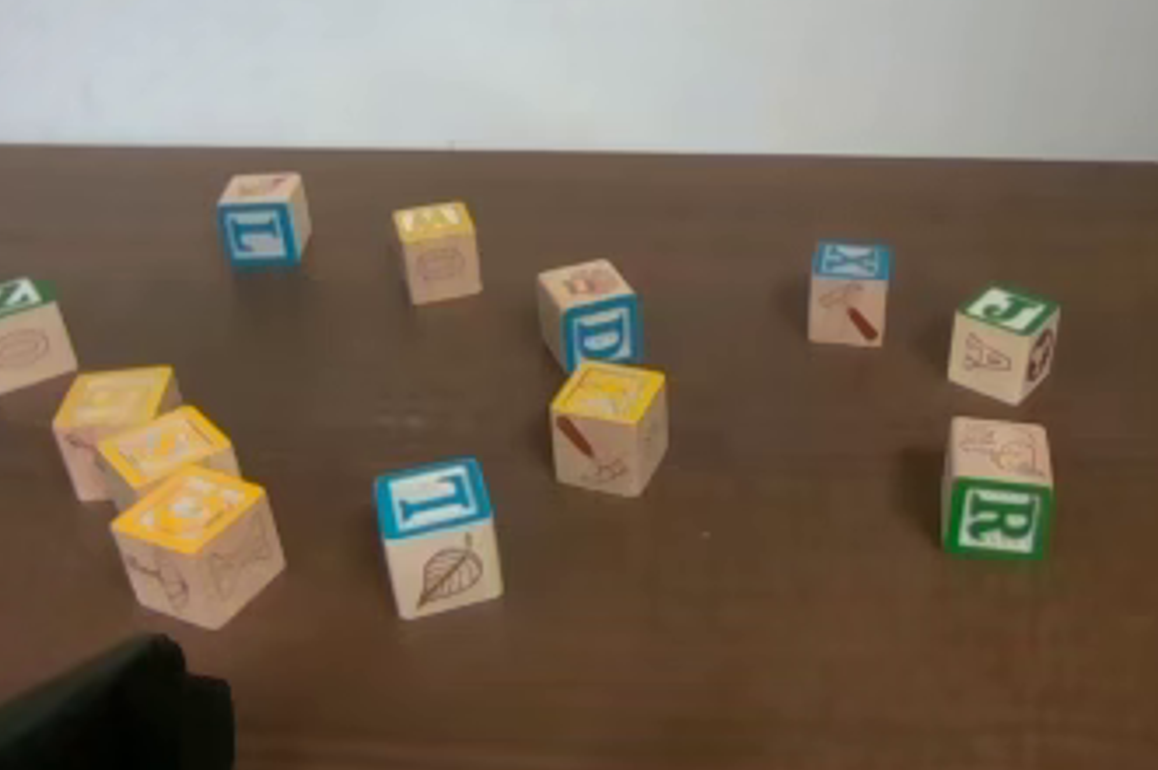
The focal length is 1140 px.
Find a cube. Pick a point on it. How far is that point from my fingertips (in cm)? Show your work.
Where the fingertips would meet: at (750, 707), depth ≈ 9.5 cm
Cube: at (432, 502), depth ≈ 32.4 cm
Forward = object depth - fingertip depth = 32.4 - 9.5 = 22.9 cm
Right of the fingertips ≈ -9.1 cm
Down from the fingertips ≈ 2.6 cm
Straight-line distance = √(forward² + right² + down²) = √(22.9² + (-9.1)² + 2.6²) = 24.8 cm
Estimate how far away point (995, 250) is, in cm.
53.6
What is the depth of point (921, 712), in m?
0.302
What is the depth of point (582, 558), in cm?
35.2
